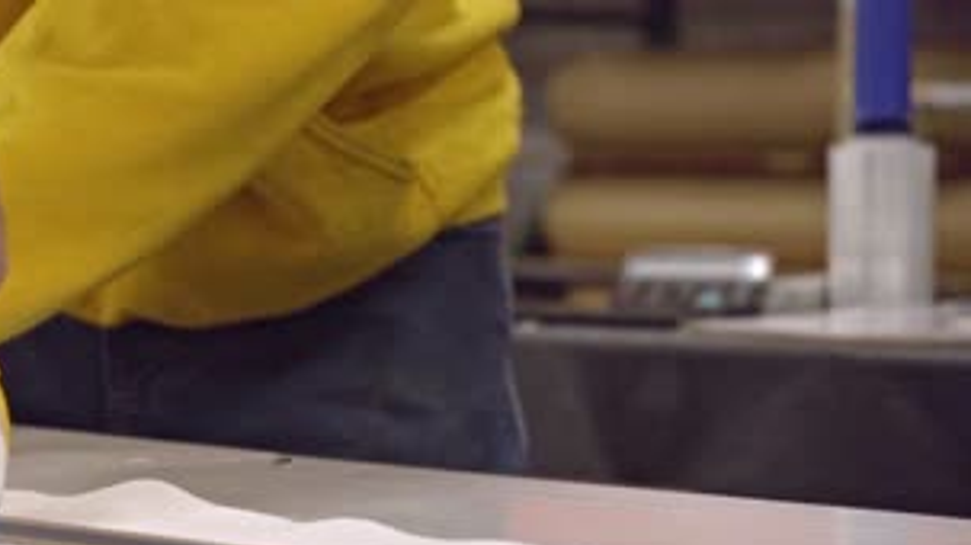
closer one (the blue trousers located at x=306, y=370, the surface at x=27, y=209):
the surface at x=27, y=209
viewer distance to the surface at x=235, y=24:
1.57 metres
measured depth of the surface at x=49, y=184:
1.60 metres
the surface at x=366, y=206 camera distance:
1.80 metres
